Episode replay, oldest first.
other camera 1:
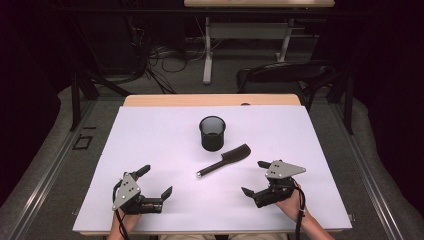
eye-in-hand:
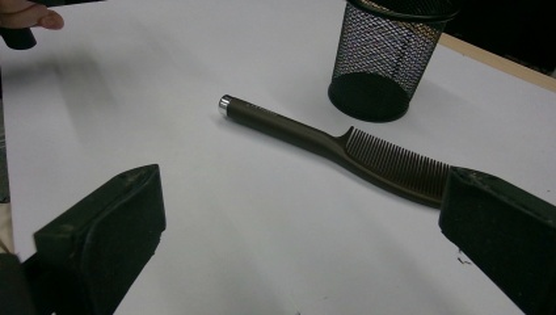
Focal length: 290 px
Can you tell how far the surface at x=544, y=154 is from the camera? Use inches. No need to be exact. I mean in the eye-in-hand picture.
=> It's about 10 inches away.
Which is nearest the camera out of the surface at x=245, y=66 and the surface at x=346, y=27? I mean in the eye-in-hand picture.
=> The surface at x=346, y=27 is the nearer one.
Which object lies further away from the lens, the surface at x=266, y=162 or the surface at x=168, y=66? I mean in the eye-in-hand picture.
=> It would be the surface at x=168, y=66.
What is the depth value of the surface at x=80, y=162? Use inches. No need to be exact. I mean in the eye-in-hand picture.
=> Looks like 9 inches.
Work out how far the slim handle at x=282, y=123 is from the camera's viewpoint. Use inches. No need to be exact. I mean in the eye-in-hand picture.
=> Close to 9 inches.
